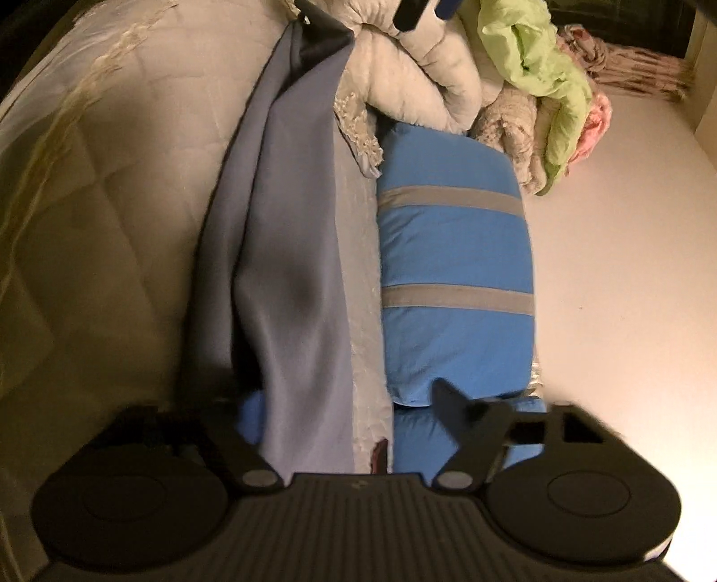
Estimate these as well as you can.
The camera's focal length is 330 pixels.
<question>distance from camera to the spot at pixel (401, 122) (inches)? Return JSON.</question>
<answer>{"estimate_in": 25.2}</answer>
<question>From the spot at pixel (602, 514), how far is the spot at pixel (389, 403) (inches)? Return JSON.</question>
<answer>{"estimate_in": 20.6}</answer>
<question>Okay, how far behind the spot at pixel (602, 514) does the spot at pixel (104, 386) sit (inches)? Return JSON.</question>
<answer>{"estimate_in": 2.0}</answer>
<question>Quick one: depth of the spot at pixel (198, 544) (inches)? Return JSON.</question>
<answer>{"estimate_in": 1.4}</answer>
